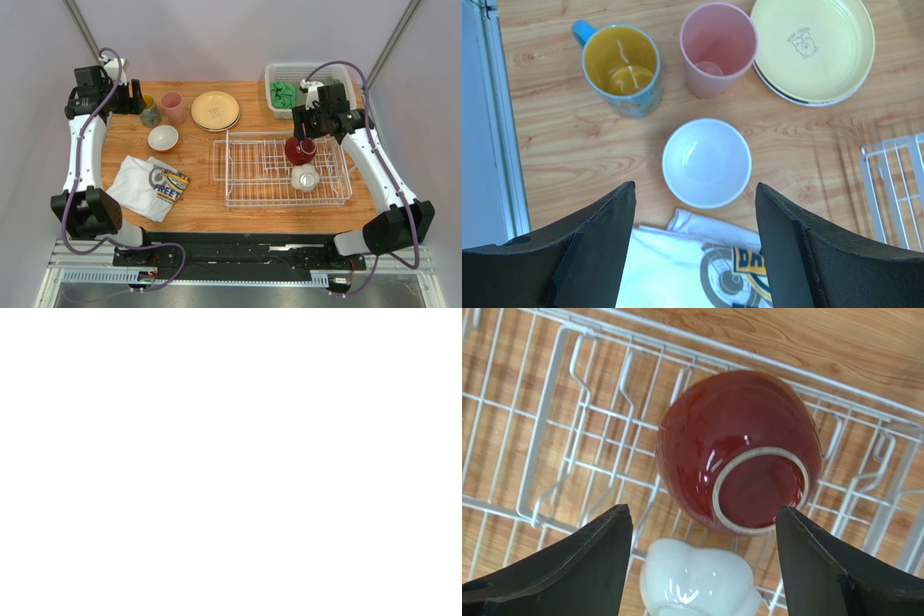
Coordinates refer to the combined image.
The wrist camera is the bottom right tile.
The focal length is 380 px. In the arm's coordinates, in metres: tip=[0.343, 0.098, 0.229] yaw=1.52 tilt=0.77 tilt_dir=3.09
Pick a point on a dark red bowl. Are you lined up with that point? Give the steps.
Dark red bowl: at (734, 440)
Going straight down, the gripper lands at: (703, 484)
Gap right in the picture: about 0.019 m
Gap up in the picture: about 0.026 m
Picture right, in the arm's axes = (cos(yaw), sin(yaw)) = (cos(1.52), sin(1.52)) = (0.051, 0.999)
Picture up, in the arm's axes = (-sin(yaw), cos(yaw)) = (-0.999, 0.051)
Move = gap right * picture right + gap up * picture up = 0.019 * (0.051, 0.999) + 0.026 * (-0.999, 0.051) = (-0.025, 0.020) m
Goal = tip + move = (0.343, 0.098) + (-0.025, 0.020) = (0.318, 0.118) m
Length of the move = sqrt((-0.025)^2 + 0.020^2) = 0.032 m
Lined up (within 0.02 m)? 0.032 >= 0.02, so no
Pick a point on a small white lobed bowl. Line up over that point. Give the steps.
Small white lobed bowl: at (696, 589)
Going straight down, the gripper lands at: (703, 484)
Gap right in the picture: about -0.005 m
Gap up in the picture: about -0.076 m
Picture right, in the arm's axes = (cos(yaw), sin(yaw)) = (cos(1.52), sin(1.52)) = (0.051, 0.999)
Picture up, in the arm's axes = (-sin(yaw), cos(yaw)) = (-0.999, 0.051)
Move = gap right * picture right + gap up * picture up = -0.005 * (0.051, 0.999) + (-0.076) * (-0.999, 0.051) = (0.076, -0.009) m
Goal = tip + move = (0.343, 0.098) + (0.076, -0.009) = (0.419, 0.089) m
Length of the move = sqrt(0.076^2 + (-0.009)^2) = 0.077 m
Lined up already (within 0.02 m)? 0.077 >= 0.02, so no
